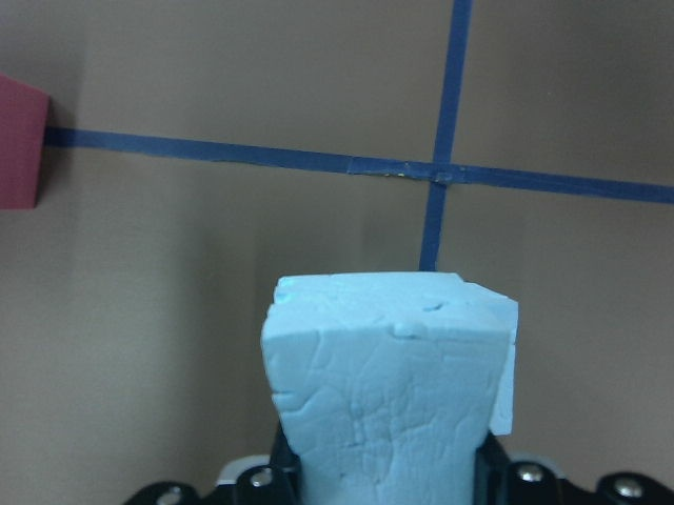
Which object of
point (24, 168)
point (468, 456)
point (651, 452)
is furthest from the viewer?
point (651, 452)

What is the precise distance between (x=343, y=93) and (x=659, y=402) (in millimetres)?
256

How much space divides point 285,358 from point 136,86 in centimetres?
19.5

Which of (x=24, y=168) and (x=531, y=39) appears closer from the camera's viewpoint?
(x=24, y=168)

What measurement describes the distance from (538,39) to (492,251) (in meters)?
0.12

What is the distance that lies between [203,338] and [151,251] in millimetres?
54

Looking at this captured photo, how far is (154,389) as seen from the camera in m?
0.27

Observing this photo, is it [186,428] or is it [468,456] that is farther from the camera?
[186,428]

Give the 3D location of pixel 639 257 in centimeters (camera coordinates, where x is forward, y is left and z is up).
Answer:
(27.8, -17.1, -0.2)

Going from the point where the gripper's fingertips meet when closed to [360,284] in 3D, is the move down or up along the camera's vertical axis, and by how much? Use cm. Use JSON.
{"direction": "up", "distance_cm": 4.8}

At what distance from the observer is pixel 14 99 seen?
0.22 m

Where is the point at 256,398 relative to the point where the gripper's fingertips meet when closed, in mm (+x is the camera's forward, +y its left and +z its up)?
(111, 59, -22)

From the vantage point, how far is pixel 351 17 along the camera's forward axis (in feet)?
0.84

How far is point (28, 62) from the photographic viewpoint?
247mm

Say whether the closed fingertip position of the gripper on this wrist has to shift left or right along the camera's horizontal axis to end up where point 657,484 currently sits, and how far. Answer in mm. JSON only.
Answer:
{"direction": "right", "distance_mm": 54}

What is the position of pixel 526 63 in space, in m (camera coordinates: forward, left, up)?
(0.264, -0.101, 0.103)

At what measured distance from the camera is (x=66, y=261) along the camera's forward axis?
0.844 ft

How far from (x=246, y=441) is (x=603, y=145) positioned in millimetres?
258

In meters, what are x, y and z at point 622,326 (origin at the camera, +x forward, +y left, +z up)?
(0.281, -0.163, -0.042)

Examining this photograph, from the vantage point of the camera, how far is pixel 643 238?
27.7 centimetres

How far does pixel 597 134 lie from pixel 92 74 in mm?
272

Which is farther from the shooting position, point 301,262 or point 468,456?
point 301,262

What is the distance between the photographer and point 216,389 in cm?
26.9

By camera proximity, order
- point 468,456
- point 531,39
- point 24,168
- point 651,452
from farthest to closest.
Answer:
point 651,452 → point 531,39 → point 24,168 → point 468,456

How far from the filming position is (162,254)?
10.25 inches

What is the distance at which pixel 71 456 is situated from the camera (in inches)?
10.52

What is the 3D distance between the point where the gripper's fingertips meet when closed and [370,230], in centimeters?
12.8
